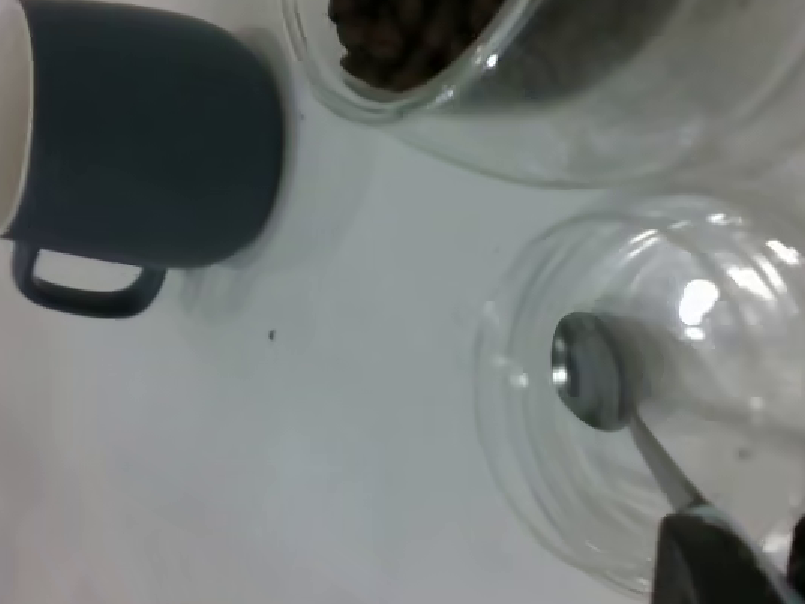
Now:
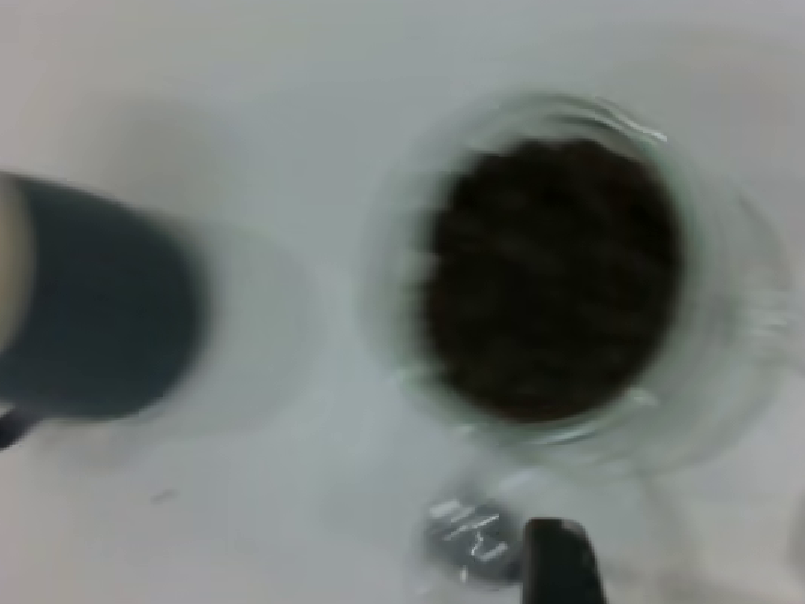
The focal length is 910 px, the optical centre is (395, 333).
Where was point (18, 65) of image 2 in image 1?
out of view
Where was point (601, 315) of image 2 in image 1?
out of view
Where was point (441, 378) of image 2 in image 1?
[359, 74]
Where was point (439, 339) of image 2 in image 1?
[356, 23]
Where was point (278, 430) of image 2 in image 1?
[359, 243]
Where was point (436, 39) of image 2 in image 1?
out of view
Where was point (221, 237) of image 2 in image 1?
[288, 41]
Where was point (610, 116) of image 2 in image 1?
out of view
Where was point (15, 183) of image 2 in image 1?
[26, 12]
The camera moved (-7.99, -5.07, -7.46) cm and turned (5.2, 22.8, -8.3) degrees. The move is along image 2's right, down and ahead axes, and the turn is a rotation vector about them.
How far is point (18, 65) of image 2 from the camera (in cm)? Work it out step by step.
Same point in image 1: out of view, so can't triangulate
Depth ≈ 45.5 cm
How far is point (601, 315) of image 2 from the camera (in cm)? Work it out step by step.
Same point in image 1: out of view, so can't triangulate
Depth ≈ 22.3 cm
